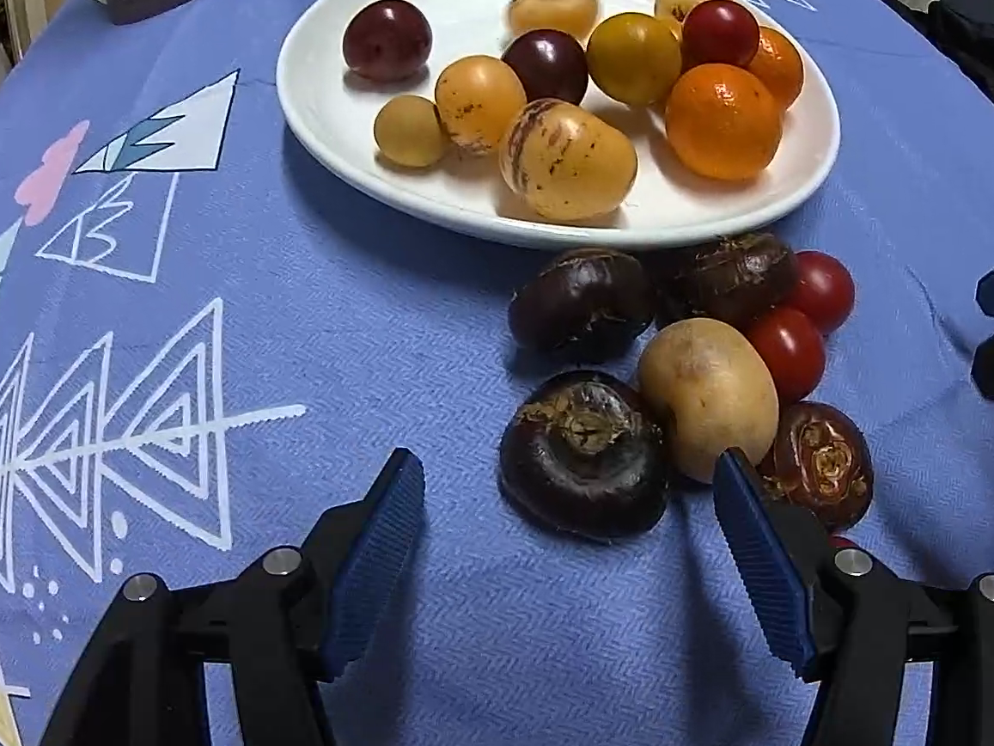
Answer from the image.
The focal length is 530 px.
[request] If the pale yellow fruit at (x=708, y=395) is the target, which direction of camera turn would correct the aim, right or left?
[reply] right
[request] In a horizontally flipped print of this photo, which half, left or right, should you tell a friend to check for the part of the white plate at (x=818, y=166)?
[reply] left
